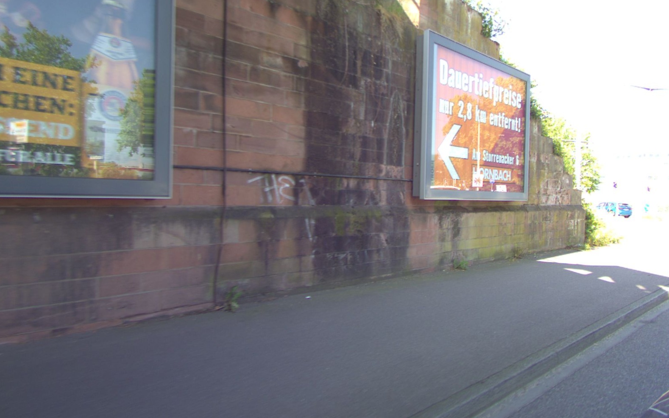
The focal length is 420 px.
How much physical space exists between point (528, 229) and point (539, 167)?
4.80 ft

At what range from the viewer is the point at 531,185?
10341 mm

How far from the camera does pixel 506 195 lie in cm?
5481

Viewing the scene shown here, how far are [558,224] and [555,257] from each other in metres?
1.87

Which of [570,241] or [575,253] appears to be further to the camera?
[570,241]

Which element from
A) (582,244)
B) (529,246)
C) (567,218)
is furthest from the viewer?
(582,244)

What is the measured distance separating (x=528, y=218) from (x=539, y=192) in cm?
68

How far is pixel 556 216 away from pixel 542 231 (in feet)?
2.98

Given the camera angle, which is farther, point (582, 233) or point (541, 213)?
point (582, 233)

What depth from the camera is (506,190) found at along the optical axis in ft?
180

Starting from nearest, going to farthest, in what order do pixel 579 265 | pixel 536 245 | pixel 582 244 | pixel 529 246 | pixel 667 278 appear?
pixel 667 278 < pixel 579 265 < pixel 529 246 < pixel 536 245 < pixel 582 244

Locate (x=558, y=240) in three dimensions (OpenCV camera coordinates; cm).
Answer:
(650, 80, 1131)

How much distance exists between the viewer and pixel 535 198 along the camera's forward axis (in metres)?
9.83

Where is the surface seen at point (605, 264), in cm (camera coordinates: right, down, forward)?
(615, 115, 896)

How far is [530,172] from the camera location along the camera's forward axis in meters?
9.76

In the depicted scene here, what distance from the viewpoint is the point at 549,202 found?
11.1 meters

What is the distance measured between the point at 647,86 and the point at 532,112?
101 feet

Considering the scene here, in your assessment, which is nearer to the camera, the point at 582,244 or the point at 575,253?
the point at 575,253

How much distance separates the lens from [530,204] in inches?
413

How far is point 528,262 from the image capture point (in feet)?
29.5

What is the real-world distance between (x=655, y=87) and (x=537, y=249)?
3167cm

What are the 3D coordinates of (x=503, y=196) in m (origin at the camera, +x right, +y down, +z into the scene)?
(24.32, -1.57, 54.96)

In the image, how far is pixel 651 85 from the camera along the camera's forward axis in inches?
1261
